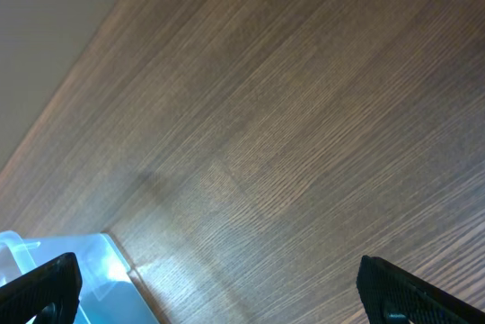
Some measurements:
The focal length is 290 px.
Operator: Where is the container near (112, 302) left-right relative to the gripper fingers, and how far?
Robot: 13.6 cm left
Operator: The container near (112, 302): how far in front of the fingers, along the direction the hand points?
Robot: Roughly 16.9 cm
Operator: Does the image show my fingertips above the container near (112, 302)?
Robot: Yes
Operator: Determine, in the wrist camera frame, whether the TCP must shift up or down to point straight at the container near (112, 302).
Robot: Down
